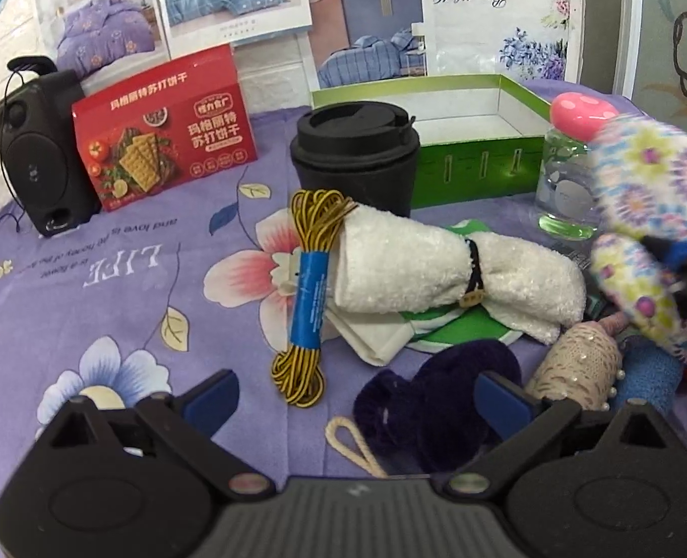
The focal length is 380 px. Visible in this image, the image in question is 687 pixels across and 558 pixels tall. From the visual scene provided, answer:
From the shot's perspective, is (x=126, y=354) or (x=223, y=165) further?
(x=223, y=165)

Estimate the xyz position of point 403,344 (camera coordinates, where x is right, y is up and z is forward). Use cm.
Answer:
(3.6, -3.9, 22.2)

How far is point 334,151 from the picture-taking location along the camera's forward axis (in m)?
0.213

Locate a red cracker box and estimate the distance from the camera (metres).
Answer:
(163, 129), 0.404 metres

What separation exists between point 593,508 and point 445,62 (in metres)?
0.637

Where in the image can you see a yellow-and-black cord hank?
(307, 295)

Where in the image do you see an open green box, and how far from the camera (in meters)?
(470, 169), 0.331 meters

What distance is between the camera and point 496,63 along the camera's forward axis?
53.1 centimetres

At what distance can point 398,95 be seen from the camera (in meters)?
0.468

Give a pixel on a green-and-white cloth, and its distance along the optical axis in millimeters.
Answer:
(450, 330), 233 millimeters

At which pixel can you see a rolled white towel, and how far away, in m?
[429,270], 0.202 m

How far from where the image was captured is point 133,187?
17.22 inches

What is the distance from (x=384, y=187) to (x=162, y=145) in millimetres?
339

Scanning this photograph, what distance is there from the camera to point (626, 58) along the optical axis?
20.53 inches

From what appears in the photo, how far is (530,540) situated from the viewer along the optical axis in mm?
40

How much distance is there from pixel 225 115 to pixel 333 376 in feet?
1.165

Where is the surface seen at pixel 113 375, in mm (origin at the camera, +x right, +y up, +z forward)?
(-177, -73, 242)

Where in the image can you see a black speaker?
(42, 148)

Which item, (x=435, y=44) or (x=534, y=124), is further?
(x=435, y=44)

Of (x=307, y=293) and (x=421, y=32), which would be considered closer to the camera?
(x=307, y=293)

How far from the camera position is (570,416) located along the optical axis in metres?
0.075

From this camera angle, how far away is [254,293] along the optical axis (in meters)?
0.291

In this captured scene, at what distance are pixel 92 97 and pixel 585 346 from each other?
566 millimetres
